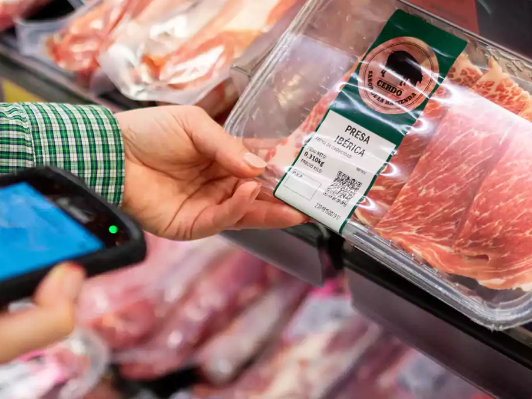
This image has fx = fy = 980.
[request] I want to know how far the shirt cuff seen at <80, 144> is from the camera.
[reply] 24.9 inches
